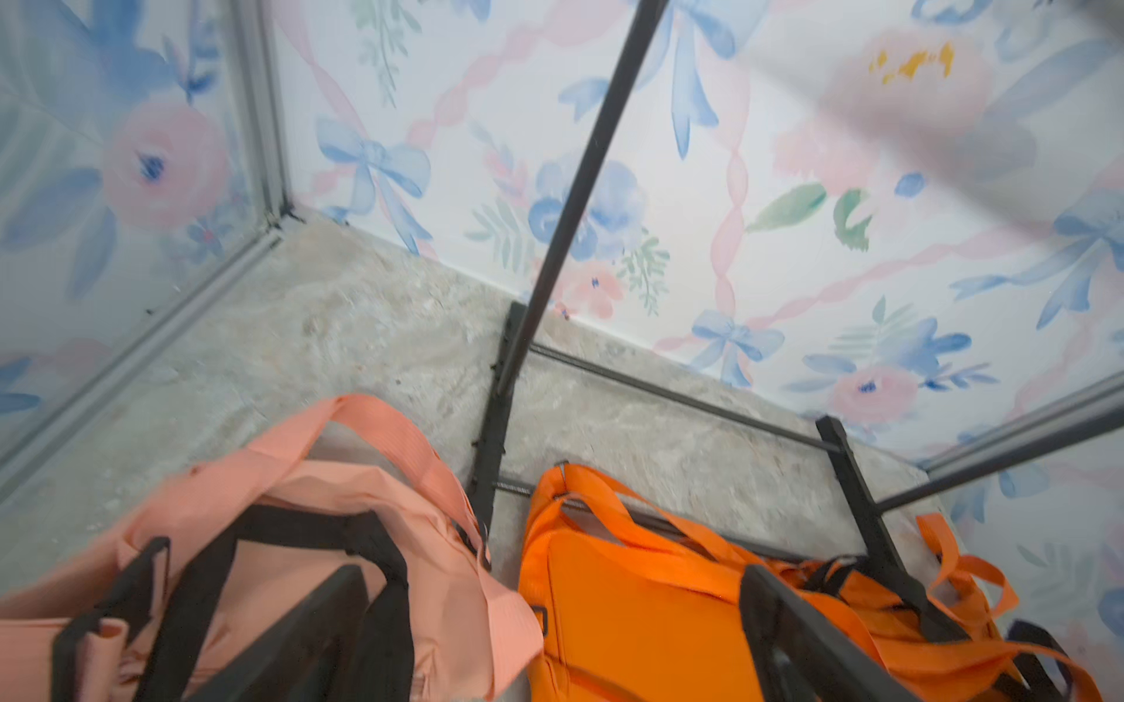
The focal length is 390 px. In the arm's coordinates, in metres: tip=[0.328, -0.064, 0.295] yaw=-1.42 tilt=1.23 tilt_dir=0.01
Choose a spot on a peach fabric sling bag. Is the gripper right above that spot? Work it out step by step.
Peach fabric sling bag: at (474, 625)
Where the gripper would land: (419, 680)
Gap right in the picture ≈ 0.030 m
Gap up in the picture ≈ 0.029 m
Picture right, in the arm's axes = (cos(yaw), sin(yaw)) = (cos(-1.42), sin(-1.42)) = (0.150, -0.989)
Picture up, in the arm's axes = (-sin(yaw), cos(yaw)) = (0.989, 0.150)
Move = gap right × picture right + gap up × picture up = 0.030 × (0.150, -0.989) + 0.029 × (0.989, 0.150) = (0.033, -0.025) m
Goal = tip + move = (0.328, -0.064) + (0.033, -0.025) = (0.361, -0.089) m
Length of the move = √(0.033² + (-0.025)²) = 0.041 m
Lined up (within 0.02 m)? 0.041 ≥ 0.02, so no
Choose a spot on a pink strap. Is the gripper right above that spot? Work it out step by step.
Pink strap: at (380, 425)
Where the gripper would land: (419, 680)
Gap right in the picture ≈ -0.074 m
Gap up in the picture ≈ 0.178 m
Picture right, in the arm's axes = (cos(yaw), sin(yaw)) = (cos(-1.42), sin(-1.42)) = (0.150, -0.989)
Picture up, in the arm's axes = (-sin(yaw), cos(yaw)) = (0.989, 0.150)
Move = gap right × picture right + gap up × picture up = -0.074 × (0.150, -0.989) + 0.178 × (0.989, 0.150) = (0.165, 0.100) m
Goal = tip + move = (0.328, -0.064) + (0.165, 0.100) = (0.493, 0.036) m
Length of the move = √(0.165² + 0.100²) = 0.193 m
Lined up (within 0.02 m)? 0.193 ≥ 0.02, so no
